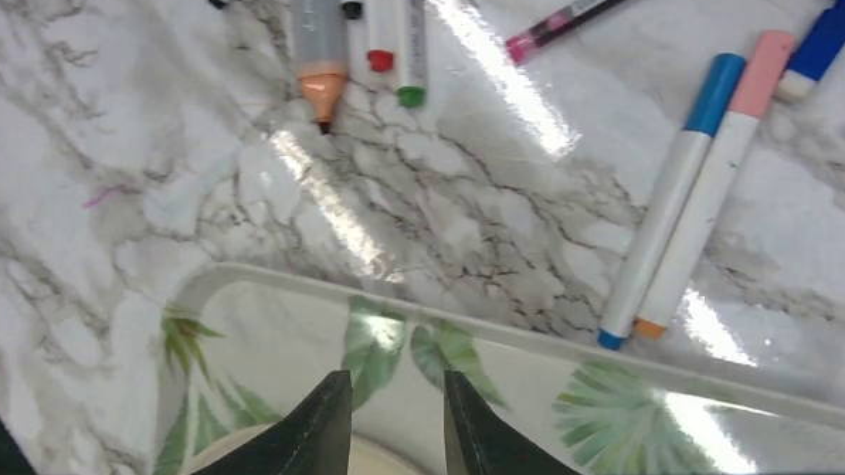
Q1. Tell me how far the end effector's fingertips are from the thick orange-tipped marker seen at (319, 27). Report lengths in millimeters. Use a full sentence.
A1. Measured at the fingertips, my distance to the thick orange-tipped marker seen at (319, 27) is 180 mm.

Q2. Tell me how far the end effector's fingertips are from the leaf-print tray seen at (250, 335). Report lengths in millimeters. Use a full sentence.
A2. Measured at the fingertips, my distance to the leaf-print tray seen at (250, 335) is 166 mm.

